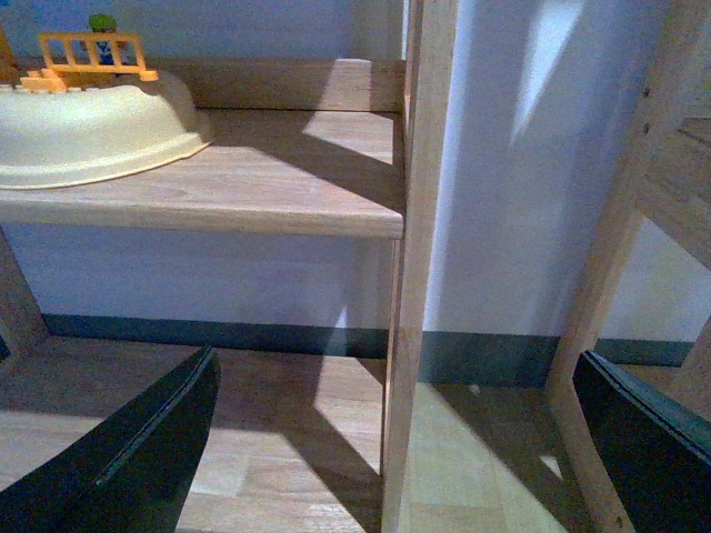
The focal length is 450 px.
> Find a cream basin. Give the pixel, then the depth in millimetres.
(101, 127), 302 mm
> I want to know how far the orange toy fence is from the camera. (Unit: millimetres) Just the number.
334
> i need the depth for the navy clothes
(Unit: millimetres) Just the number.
Not in this picture.
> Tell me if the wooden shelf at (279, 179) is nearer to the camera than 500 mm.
Yes.
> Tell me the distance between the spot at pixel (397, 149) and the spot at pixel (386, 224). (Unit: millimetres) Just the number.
144
